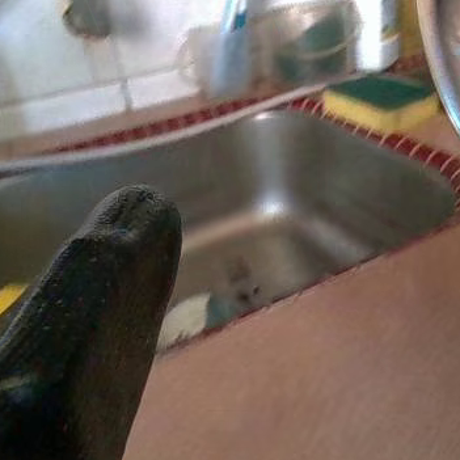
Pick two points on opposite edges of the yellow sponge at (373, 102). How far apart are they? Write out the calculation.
Actual size: about 10.8 cm
Edges: (324, 92), (432, 115)
Apparent size = sqrt((432 - 324)^2 + (115 - 92)^2) = 110 px
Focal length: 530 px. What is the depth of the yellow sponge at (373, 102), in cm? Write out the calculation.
Depth = focal length * actual size / apparent size = 530 * 10.8 / 110 = 52.0 cm
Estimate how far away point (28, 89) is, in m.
0.548
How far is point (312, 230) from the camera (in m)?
0.603
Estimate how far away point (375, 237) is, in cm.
52.4
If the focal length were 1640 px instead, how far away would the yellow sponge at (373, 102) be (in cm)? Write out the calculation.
Depth = focal length * actual size / apparent size = 1640 * 10.8 / 110 = 161.0 cm
